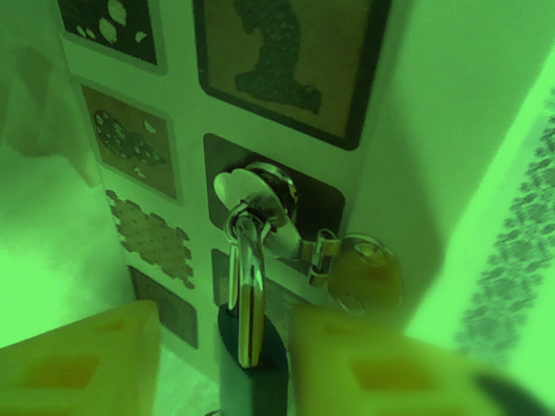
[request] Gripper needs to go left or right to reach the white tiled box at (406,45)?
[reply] right
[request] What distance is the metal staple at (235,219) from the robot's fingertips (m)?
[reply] 0.023
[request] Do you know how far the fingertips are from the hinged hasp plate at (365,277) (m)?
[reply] 0.030
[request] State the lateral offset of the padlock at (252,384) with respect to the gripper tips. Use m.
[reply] right 0.005
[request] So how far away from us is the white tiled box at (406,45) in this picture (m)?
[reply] 0.059
